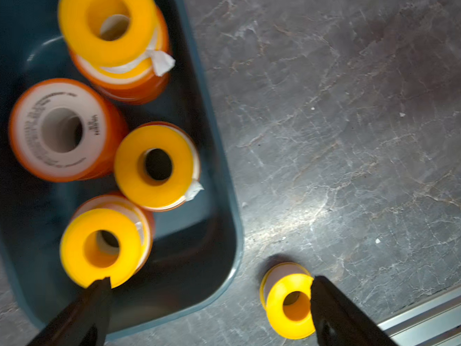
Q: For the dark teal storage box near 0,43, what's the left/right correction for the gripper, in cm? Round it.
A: 16 cm left
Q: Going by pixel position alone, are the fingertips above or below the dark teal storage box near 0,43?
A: below
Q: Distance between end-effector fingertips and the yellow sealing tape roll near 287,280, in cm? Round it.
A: 15 cm
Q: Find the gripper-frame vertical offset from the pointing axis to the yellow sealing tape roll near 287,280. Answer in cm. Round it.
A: 11 cm down
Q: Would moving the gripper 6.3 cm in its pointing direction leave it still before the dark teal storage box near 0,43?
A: yes
